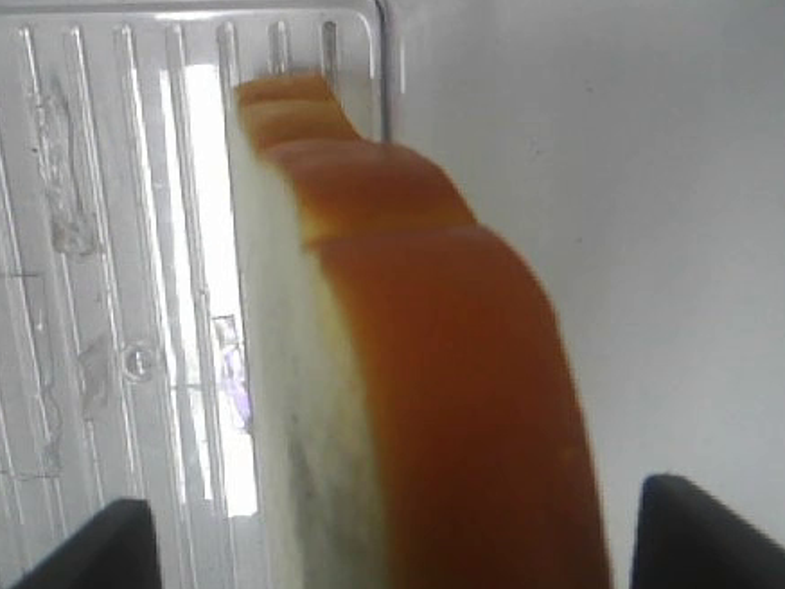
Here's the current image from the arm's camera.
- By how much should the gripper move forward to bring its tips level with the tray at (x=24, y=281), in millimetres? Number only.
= 105
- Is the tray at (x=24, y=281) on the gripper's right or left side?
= left
